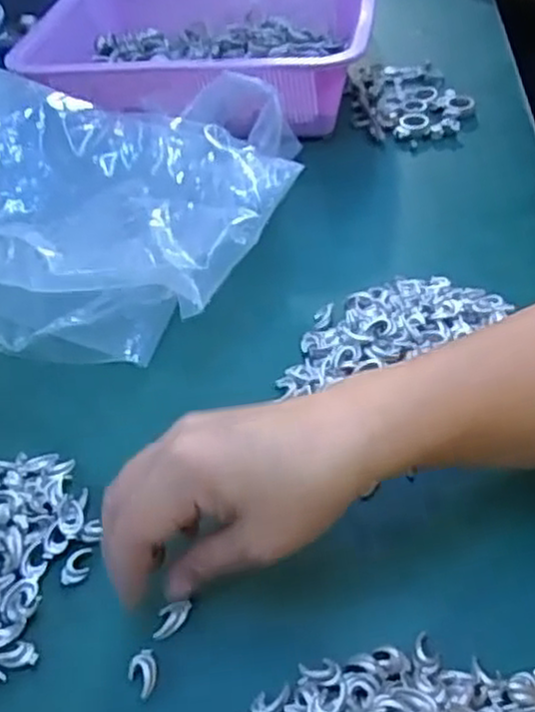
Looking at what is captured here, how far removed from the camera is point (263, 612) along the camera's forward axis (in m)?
0.33

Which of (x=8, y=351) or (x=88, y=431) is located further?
(x=8, y=351)

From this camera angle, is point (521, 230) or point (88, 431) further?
point (521, 230)

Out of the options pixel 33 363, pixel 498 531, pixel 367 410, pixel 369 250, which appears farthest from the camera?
pixel 369 250

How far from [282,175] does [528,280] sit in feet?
0.61

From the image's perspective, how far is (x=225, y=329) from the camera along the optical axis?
475 mm

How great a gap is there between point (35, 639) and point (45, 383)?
0.17 meters

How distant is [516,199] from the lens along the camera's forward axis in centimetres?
53.5

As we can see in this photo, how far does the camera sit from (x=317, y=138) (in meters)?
0.65

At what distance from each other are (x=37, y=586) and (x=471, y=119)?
1.665 feet

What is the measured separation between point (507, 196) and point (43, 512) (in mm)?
389

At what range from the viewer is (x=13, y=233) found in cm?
51.3

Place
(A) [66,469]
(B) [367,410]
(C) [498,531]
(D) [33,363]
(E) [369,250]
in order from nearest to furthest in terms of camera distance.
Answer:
(B) [367,410]
(C) [498,531]
(A) [66,469]
(D) [33,363]
(E) [369,250]

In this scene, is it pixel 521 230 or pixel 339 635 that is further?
pixel 521 230

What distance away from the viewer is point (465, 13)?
796 millimetres

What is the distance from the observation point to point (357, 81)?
0.71 meters

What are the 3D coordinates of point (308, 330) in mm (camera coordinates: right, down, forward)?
(27, -16, 469)

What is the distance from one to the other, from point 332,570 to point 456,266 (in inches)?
9.90

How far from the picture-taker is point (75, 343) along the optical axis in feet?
1.58

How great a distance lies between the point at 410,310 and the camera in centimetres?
43.0

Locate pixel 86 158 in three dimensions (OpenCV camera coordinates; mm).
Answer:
(-132, -146, 553)

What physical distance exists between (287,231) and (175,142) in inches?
4.10

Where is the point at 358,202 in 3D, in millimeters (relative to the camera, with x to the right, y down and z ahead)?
(73, -122, 582)
